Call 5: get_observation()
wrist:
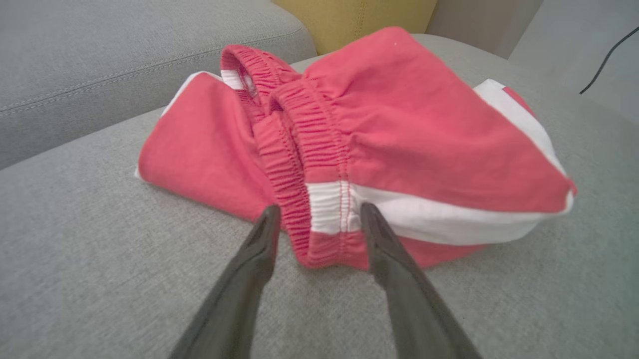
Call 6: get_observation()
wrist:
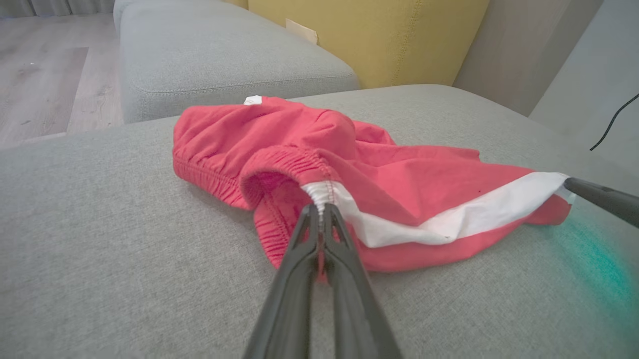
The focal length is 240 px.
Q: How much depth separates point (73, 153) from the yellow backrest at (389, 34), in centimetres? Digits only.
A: 38.0
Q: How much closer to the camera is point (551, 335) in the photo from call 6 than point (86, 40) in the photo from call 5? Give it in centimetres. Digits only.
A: 14.5
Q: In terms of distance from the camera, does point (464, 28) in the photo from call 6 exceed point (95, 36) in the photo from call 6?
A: No.
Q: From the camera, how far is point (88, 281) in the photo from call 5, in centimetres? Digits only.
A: 10.2
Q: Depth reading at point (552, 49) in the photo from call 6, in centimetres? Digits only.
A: 62.4
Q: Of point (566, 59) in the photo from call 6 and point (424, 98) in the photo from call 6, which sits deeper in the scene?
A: point (566, 59) in the photo from call 6
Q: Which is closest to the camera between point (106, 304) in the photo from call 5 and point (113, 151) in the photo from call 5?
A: point (106, 304) in the photo from call 5
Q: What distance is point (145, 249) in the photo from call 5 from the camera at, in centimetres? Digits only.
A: 11.4
